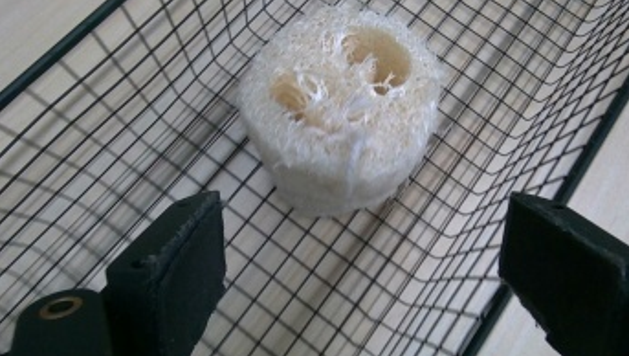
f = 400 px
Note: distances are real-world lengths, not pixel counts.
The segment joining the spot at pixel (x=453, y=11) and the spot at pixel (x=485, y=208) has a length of 0.113 m.
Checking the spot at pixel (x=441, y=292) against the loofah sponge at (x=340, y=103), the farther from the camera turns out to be the spot at pixel (x=441, y=292).
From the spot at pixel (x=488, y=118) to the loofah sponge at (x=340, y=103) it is 0.127 m.
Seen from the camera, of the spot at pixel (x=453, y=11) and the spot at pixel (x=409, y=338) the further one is the spot at pixel (x=453, y=11).
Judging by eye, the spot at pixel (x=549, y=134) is 0.210 m from the camera.
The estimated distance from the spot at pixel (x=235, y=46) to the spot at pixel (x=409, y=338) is 0.166 m.
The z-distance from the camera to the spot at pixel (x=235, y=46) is 0.207 m.
